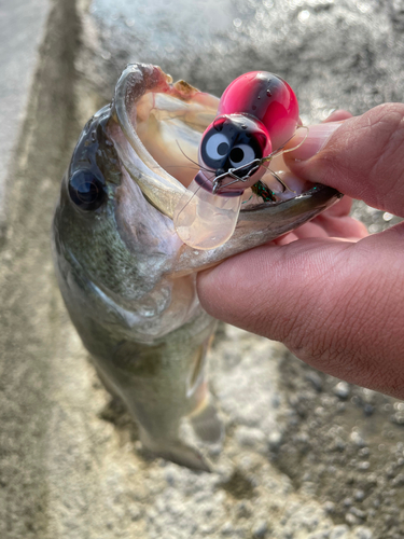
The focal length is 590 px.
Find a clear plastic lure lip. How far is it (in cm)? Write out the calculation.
Pixel: (206, 215)
Edge pixels: (195, 248), (211, 182)
Size in pixels = sqrt((211 - 195)^2 + (248 - 182)^2) = 68 px
Actual size: about 1.9 cm
Depth = focal length * actual size / size in pixels = 590 * 1.9 / 68 = 16.5 cm
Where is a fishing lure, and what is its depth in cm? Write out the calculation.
Pixel: (236, 157)
Edge pixels: (191, 246), (275, 75)
Size in pixels = sqrt((275 - 191)^2 + (246 - 75)^2) = 191 px
Actual size: about 5.1 cm
Depth = focal length * actual size / size in pixels = 590 * 5.1 / 191 = 15.8 cm
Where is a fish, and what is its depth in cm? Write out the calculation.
Pixel: (152, 258)
Edge pixels: (142, 64), (158, 455)
Size in pixels = sqrt((158 - 142)^2 + (455 - 64)^2) = 391 px
Actual size: about 13.1 cm
Depth = focal length * actual size / size in pixels = 590 * 13.1 / 391 = 19.8 cm
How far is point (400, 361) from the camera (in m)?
0.161
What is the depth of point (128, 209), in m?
0.188
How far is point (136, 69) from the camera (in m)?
0.177
